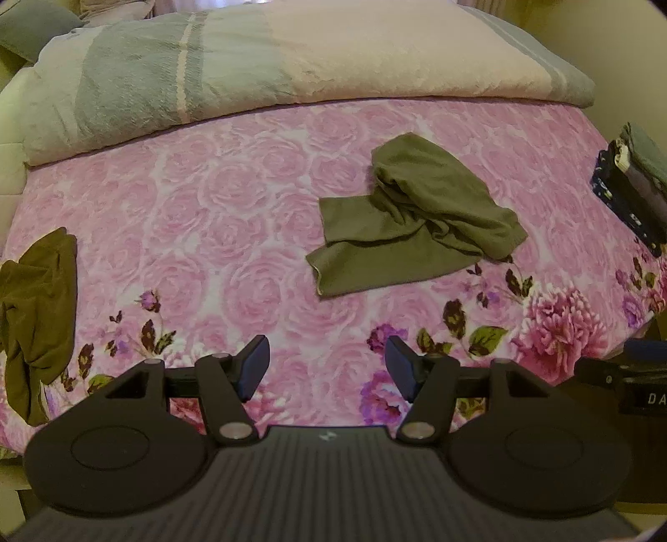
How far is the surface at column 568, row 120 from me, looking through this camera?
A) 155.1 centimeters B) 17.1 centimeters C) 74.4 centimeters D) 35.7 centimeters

C

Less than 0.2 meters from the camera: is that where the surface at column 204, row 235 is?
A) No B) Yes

A

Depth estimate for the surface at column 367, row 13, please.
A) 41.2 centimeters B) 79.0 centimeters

B

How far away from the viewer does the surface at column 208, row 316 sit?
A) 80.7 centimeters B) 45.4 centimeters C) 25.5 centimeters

B

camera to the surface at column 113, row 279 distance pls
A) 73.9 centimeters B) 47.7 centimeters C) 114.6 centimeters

B

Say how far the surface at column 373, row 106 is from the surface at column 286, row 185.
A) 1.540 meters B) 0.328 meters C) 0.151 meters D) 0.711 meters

B

